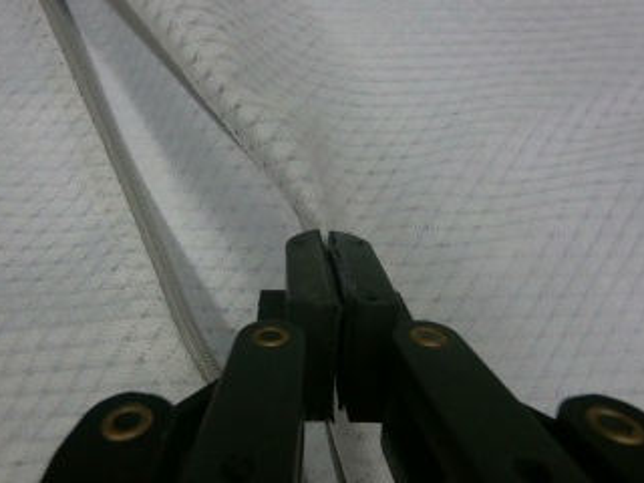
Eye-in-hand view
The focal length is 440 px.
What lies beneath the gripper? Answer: White textured fabric
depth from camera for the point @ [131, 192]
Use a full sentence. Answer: Relative to the camera, the point @ [131, 192] sits at a depth of 13.7 centimeters.
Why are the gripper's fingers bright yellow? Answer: They aren't yellow; the gripper's fingers are black.
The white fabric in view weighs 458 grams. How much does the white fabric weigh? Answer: 458 grams
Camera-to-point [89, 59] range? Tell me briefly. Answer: Point [89, 59] has a depth from the camera of 15.6 centimeters.
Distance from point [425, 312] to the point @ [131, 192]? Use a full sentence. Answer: The real-world distance between the point @ [131, 192] and point [425, 312] is approximately 10.3 centimeters.
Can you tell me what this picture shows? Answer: A black robotic gripper with closed fingers is held over white textured fabric with a grey strip running along it.
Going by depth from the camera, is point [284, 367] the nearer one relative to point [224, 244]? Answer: Yes
